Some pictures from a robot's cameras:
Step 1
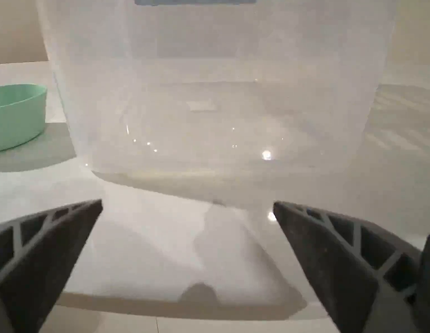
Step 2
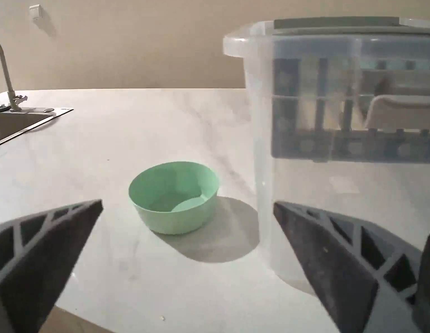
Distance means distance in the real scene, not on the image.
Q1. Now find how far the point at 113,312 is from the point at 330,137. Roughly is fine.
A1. 24 centimeters

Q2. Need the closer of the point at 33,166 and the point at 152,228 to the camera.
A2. the point at 152,228

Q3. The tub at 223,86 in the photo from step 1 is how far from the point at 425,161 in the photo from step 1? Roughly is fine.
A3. 20 centimeters

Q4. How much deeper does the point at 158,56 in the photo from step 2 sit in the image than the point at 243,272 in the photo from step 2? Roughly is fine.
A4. 93 centimeters

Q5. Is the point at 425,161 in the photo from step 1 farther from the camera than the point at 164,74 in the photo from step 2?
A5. no

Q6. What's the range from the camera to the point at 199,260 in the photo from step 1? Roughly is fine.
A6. 14 centimeters

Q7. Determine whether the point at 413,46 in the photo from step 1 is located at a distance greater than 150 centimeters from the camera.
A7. no

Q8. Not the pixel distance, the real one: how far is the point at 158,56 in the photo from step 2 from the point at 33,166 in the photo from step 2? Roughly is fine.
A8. 89 centimeters

